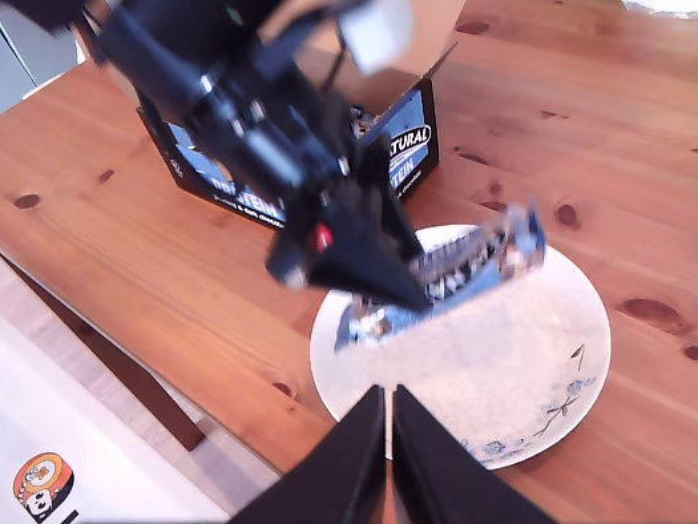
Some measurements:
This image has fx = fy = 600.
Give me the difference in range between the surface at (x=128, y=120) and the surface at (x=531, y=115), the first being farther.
approx. 147 mm
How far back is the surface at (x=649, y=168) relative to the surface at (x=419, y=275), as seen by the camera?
approx. 183 mm
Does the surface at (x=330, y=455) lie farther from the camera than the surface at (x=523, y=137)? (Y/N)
N
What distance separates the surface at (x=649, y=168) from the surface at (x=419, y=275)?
approx. 298 mm
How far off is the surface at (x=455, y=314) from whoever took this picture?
approx. 437 mm
